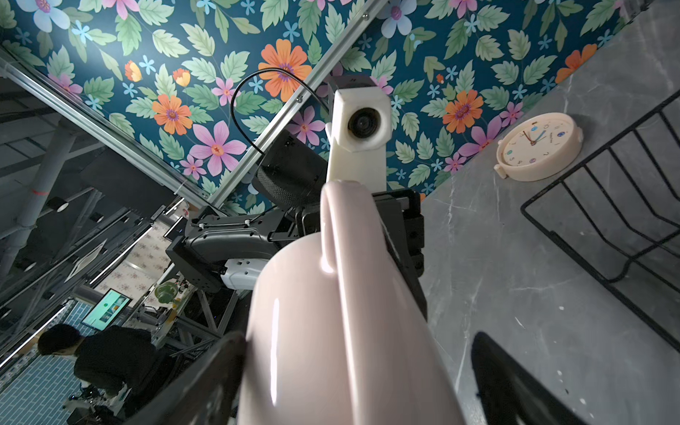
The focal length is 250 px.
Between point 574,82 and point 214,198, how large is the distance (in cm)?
87.7

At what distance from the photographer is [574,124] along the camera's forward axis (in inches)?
14.78

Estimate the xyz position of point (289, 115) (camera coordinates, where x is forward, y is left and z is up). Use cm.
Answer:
(59.1, 11.8, 21.9)

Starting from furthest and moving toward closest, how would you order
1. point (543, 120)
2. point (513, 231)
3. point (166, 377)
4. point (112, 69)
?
point (166, 377) > point (112, 69) > point (543, 120) > point (513, 231)

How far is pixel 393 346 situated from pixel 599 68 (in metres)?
0.689

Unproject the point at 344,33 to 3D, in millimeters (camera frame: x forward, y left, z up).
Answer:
(506, -12, 353)

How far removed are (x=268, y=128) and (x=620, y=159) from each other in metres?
0.652

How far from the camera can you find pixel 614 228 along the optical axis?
29.4cm

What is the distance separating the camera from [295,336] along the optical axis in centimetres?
8.1

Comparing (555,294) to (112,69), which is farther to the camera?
(112,69)

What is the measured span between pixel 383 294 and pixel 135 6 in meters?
0.749

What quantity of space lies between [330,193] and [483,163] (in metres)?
0.575

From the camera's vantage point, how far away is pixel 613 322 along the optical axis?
0.829 feet

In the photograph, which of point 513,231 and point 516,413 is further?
point 513,231

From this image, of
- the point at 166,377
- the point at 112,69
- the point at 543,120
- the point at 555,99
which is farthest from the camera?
the point at 166,377

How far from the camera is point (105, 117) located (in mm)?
625

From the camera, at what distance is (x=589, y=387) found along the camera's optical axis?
0.796 feet

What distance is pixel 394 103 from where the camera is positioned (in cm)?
59.6

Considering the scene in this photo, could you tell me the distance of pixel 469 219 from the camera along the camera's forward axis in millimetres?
486

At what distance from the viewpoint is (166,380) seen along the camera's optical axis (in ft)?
7.392

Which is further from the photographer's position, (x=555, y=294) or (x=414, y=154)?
(x=414, y=154)

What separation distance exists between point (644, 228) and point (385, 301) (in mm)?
407

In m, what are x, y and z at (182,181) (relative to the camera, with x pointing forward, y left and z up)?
(0.686, 0.419, 0.080)
